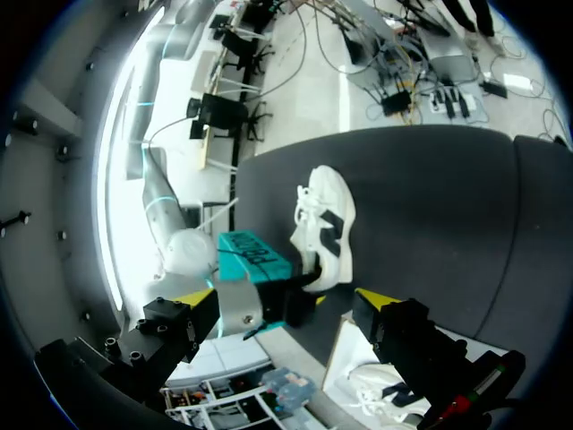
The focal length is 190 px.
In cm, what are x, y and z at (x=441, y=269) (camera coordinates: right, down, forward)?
(26.9, 8.5, 24.1)

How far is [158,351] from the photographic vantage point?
0.148 feet

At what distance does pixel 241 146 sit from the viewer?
3104 mm

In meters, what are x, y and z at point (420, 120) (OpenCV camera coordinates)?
(0.702, -0.530, 0.716)

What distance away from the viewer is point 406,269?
0.304 m

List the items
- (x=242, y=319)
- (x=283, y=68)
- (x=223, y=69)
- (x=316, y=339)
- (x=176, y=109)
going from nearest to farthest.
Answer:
(x=242, y=319) → (x=316, y=339) → (x=283, y=68) → (x=223, y=69) → (x=176, y=109)

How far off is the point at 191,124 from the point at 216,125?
1.047 meters

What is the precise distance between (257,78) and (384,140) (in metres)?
3.371

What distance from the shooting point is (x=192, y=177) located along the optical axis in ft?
9.311

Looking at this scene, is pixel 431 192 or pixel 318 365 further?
pixel 318 365

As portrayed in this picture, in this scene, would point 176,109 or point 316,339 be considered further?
point 176,109

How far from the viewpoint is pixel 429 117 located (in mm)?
667

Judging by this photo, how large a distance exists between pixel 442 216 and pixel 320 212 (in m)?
0.251

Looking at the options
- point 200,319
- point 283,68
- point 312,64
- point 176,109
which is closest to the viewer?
point 200,319

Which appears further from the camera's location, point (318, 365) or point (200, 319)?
point (318, 365)

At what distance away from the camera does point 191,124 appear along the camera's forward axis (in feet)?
8.647

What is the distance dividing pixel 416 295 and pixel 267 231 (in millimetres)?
598

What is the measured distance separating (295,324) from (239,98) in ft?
12.952

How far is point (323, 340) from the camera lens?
496 mm

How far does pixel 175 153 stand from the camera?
2.593 meters

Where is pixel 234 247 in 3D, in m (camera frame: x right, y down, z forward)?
(-0.206, 0.105, 0.701)

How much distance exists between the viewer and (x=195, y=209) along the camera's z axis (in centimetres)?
263.5

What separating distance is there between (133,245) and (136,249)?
0.264 ft
